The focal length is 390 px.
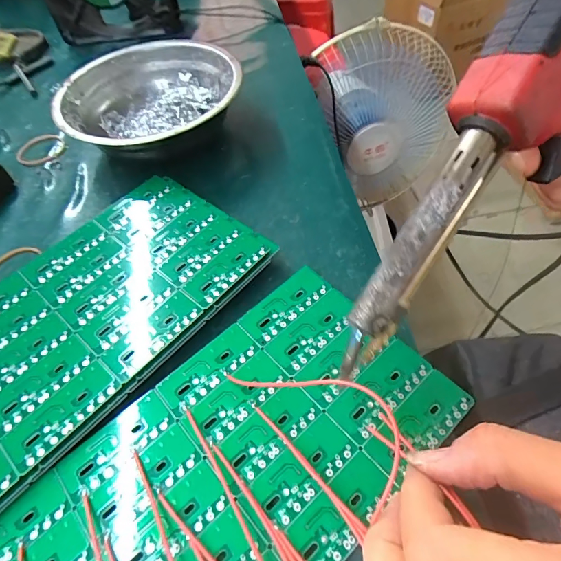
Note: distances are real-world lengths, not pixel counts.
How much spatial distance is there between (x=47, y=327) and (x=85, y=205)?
106 mm

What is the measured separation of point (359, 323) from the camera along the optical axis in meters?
0.143

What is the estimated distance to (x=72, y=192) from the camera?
0.270 meters

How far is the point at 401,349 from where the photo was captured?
176mm

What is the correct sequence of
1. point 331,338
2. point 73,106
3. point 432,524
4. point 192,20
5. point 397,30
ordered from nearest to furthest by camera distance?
point 432,524, point 331,338, point 73,106, point 192,20, point 397,30

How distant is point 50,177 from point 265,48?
9.13 inches

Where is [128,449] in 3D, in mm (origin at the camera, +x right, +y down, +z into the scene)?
(-63, 70, 163)

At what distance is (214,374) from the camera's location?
178 millimetres

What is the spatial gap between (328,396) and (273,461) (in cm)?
3.5

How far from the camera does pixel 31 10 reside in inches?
21.59

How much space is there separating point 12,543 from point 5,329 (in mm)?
94

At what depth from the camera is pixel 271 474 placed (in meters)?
0.153

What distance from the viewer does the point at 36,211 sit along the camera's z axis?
0.872 ft

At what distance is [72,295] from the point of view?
0.201 m

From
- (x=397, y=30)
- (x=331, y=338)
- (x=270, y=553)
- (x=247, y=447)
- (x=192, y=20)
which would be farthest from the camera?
(x=397, y=30)

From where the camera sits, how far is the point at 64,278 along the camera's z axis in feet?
0.683

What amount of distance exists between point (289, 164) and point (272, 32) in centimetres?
20.7

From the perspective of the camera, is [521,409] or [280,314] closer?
[280,314]

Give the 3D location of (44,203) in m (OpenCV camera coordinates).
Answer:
(-0.162, -0.053, 0.268)

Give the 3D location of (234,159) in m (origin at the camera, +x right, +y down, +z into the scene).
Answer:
(-0.033, -0.085, 0.276)

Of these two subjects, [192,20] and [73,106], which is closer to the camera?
[73,106]

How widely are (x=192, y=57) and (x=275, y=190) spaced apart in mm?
142
